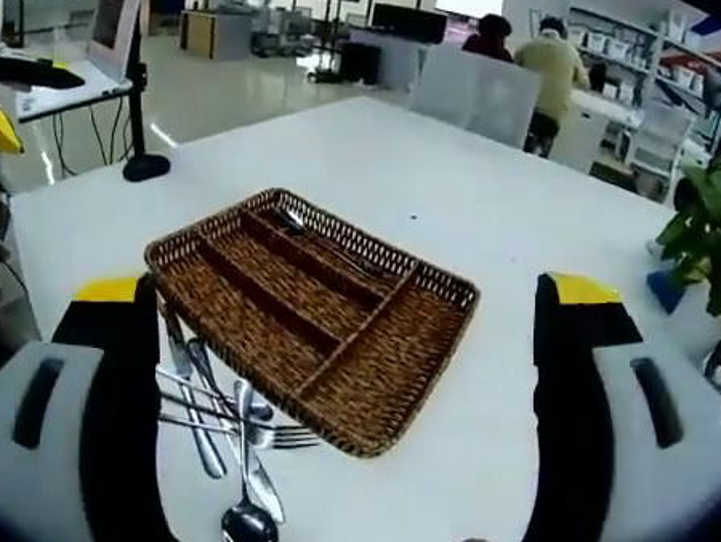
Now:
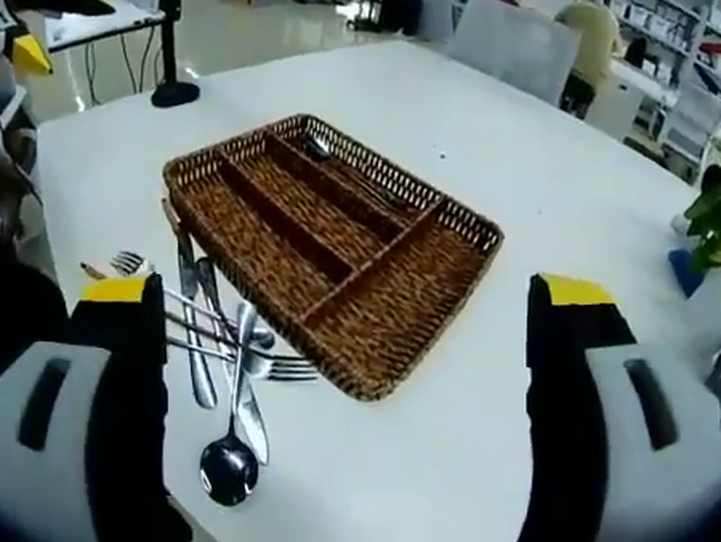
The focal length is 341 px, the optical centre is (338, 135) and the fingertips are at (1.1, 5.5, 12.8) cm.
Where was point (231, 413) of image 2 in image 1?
[243, 481]
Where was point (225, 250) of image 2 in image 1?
[215, 333]
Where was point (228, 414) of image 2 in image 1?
[239, 482]
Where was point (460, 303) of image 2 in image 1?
[444, 361]
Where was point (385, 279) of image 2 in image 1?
[370, 346]
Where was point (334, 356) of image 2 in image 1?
[332, 424]
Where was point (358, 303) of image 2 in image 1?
[347, 371]
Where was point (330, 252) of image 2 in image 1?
[316, 327]
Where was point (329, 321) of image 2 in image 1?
[322, 390]
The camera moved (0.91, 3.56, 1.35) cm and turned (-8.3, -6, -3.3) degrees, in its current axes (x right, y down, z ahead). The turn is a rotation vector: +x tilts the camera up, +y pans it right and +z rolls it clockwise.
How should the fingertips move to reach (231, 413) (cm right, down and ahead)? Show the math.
Match in image 1: (243, 481)
Lens distortion: too large to triangulate
Estimated depth ≈ 19.8 cm
Right of the camera ≈ -8.8 cm
Down from the camera ≈ 22.8 cm
Offset = (right, down, depth) - fingertips = (-8.8, 22.8, 19.8) - (1.1, 5.5, 12.8) = (-9.9, 17.3, 7.0) cm
Is that point where the fingertips would close? no
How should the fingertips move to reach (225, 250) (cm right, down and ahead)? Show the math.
Match in image 1: (215, 333)
Lens distortion: too large to triangulate
Estimated depth ≈ 29.7 cm
Right of the camera ≈ -10.8 cm
Down from the camera ≈ 11.0 cm
Offset = (right, down, depth) - fingertips = (-10.8, 11.0, 29.7) - (1.1, 5.5, 12.8) = (-11.9, 5.5, 16.9) cm
Is that point where the fingertips would close? no
